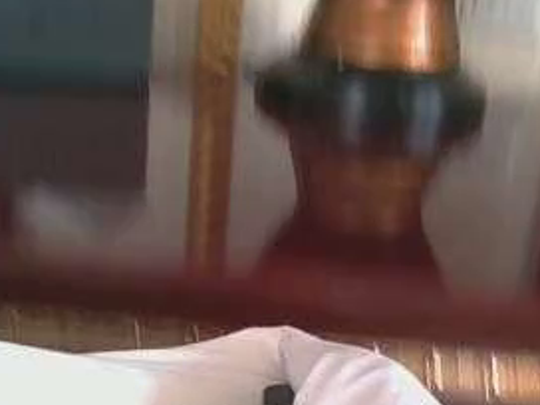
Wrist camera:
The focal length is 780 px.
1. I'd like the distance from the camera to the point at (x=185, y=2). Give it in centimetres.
80.0 cm.
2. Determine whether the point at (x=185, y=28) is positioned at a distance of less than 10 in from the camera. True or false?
False.
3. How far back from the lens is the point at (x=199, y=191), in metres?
0.376 m.
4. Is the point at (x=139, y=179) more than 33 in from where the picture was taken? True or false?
False.
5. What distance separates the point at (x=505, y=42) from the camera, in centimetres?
77.7 cm.
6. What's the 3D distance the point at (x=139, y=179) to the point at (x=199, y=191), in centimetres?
3.1 cm.
